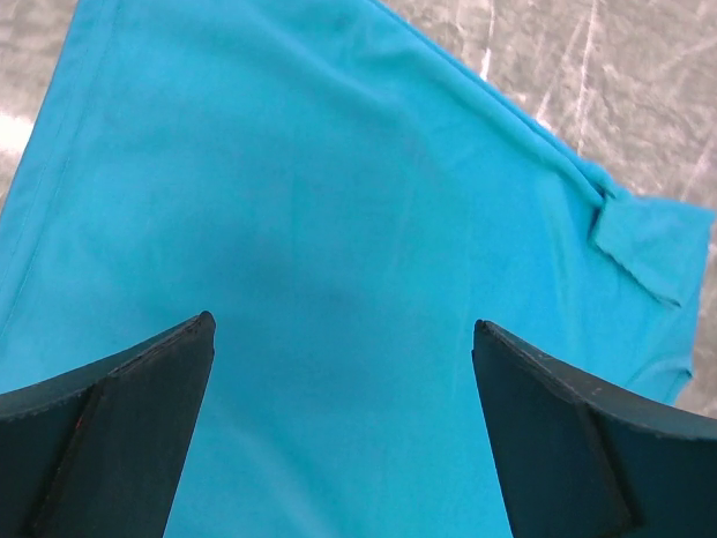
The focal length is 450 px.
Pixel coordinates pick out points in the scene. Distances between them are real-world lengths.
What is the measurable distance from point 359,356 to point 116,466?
0.22 metres

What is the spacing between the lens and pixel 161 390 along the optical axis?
0.11 m

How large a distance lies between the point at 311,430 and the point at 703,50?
1.591ft

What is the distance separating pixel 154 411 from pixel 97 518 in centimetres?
2.6

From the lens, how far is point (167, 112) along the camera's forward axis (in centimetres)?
24.1

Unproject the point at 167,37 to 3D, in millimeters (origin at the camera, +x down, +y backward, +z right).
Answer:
(-122, -237, -100)

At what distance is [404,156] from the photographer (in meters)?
0.30

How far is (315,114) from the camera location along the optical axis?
0.27 meters

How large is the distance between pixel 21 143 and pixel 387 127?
0.656ft

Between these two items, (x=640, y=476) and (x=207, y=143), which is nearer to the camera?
(x=640, y=476)

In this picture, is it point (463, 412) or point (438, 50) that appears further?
point (463, 412)

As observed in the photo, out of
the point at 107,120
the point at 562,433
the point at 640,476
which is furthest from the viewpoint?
the point at 107,120

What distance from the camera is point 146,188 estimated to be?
24.1 cm

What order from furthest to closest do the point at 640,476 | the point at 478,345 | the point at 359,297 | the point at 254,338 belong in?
1. the point at 359,297
2. the point at 254,338
3. the point at 478,345
4. the point at 640,476

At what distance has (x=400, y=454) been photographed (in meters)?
0.33

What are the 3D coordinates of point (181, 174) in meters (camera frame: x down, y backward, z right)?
(-0.052, -0.248, -0.097)

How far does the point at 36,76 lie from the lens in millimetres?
217

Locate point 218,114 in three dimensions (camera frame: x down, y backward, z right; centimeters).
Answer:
(-8.6, -25.2, -7.8)

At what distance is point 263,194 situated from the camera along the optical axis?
0.876ft

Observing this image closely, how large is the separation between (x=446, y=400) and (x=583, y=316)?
15.0 centimetres

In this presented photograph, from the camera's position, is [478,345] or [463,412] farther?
[463,412]

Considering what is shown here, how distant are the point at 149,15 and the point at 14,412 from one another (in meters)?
0.23

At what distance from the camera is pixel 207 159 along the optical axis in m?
0.25
